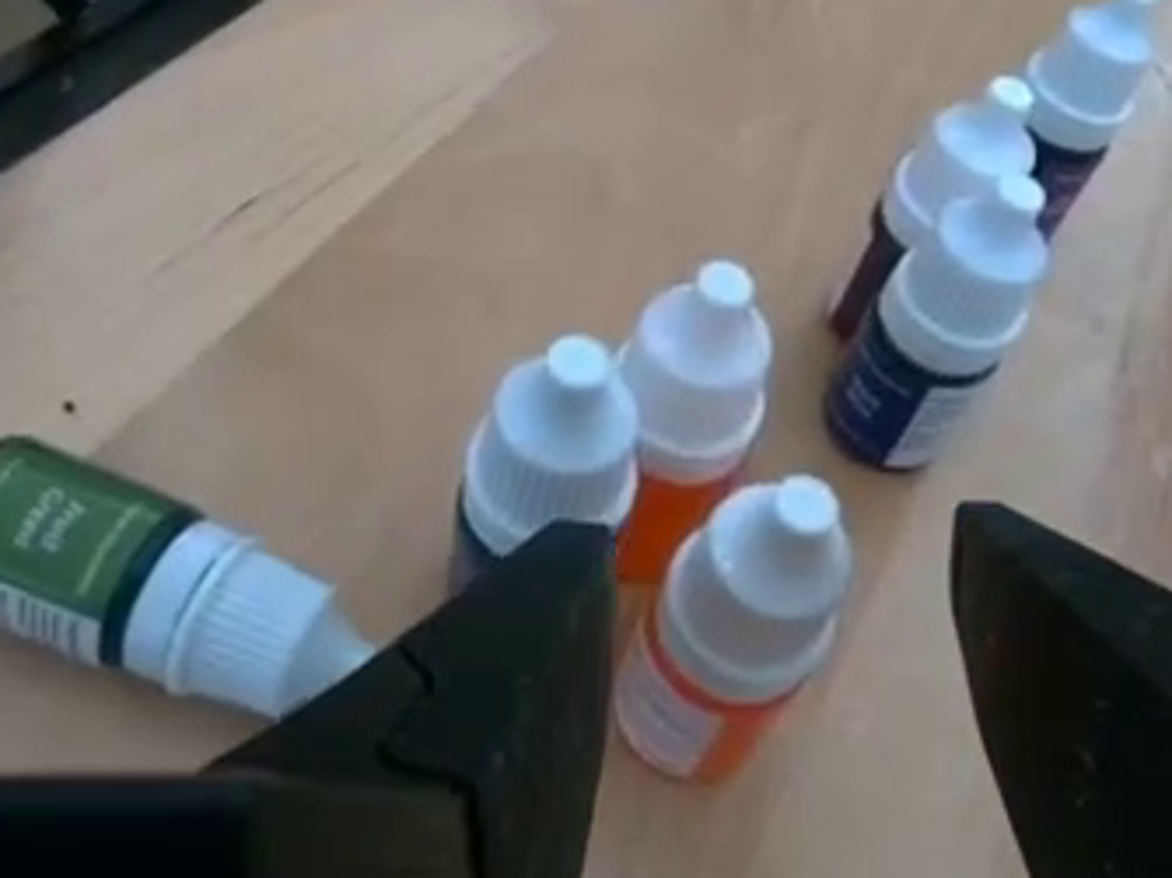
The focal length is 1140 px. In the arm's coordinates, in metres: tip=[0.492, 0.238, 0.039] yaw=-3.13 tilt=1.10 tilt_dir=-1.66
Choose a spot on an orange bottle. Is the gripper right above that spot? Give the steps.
Orange bottle: pixel (725, 634)
Where the gripper would land: (785, 544)
Offset right in the image ≈ -0.005 m
Offset up in the image ≈ -0.008 m
Image right, in the arm's axes = (cos(yaw), sin(yaw)) = (cos(-3.13), sin(-3.13)) = (-1.000, -0.012)
Image up, in the arm's axes = (-sin(yaw), cos(yaw)) = (0.012, -1.000)
Move = offset right × image right + offset up × image up = -0.005 × (-1.000, -0.012) + (-0.008) × (0.012, -1.000) = (0.005, 0.008) m
Goal = tip + move = (0.492, 0.238) + (0.005, 0.008) = (0.497, 0.246) m
Length of the move = √(0.005² + 0.008²) = 0.009 m
Lined up (within 0.02 m)? 0.009 < 0.02, so yes
